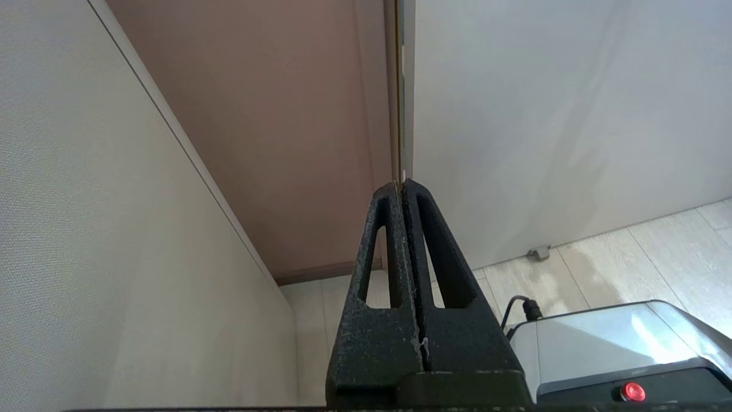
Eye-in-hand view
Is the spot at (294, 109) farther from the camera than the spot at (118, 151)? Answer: Yes.
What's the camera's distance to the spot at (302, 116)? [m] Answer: 0.57 m.
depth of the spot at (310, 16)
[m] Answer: 0.46 m.
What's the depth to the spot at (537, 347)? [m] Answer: 0.53 m.
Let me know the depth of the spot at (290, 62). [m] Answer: 0.50 m.
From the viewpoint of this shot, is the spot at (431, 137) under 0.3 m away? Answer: No.
